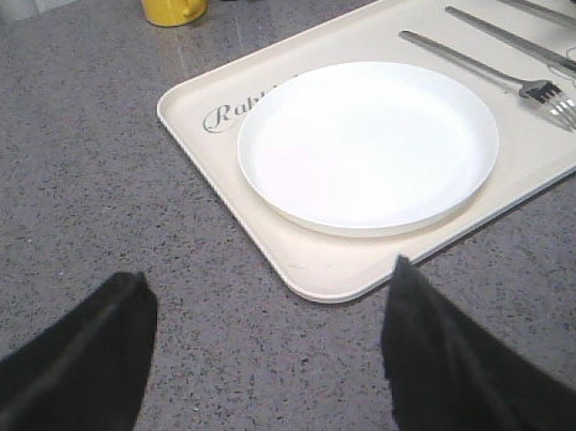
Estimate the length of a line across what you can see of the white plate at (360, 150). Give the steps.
Real size ≈ 18.1 cm
Edge pixels: (237, 149), (497, 149)
Size in pixels = 497 - 237 = 260 px
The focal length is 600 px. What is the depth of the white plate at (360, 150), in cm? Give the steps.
Depth = focal length · real size / size in pixels = 600 · 18.1 / 260 = 41.8 cm
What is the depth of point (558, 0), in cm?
56.0
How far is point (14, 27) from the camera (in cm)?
67.1
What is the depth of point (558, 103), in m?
0.450
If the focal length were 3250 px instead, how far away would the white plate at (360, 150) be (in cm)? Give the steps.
Depth = focal length · real size / size in pixels = 3250 · 18.1 / 260 = 226.3 cm
